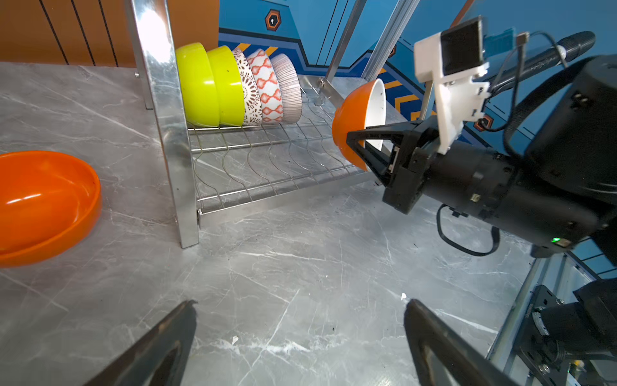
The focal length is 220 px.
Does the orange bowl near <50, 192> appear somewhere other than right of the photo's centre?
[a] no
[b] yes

b

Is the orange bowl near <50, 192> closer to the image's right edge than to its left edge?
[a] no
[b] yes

a

